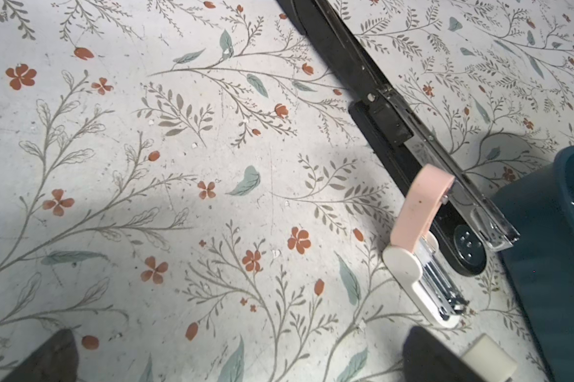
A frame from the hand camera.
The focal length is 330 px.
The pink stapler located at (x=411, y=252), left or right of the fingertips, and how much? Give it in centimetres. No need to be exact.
Right by 11 centimetres.
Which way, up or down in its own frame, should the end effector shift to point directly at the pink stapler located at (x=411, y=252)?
Down.
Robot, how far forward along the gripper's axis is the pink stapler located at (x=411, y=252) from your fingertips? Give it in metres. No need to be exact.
0.10 metres.
